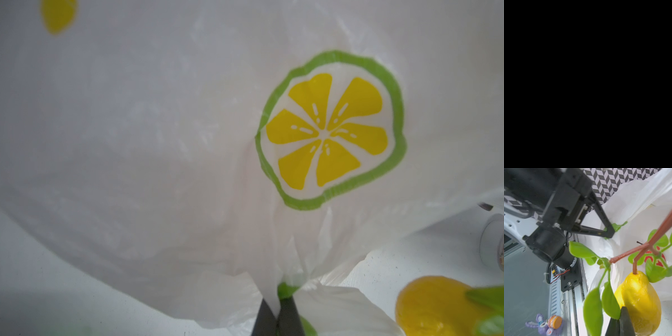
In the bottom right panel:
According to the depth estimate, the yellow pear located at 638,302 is 8.8 cm from the camera.
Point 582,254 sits 11.1 cm from the camera.
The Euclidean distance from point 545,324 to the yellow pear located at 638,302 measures 27.8 cm.
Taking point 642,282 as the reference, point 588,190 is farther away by 3.0 cm.
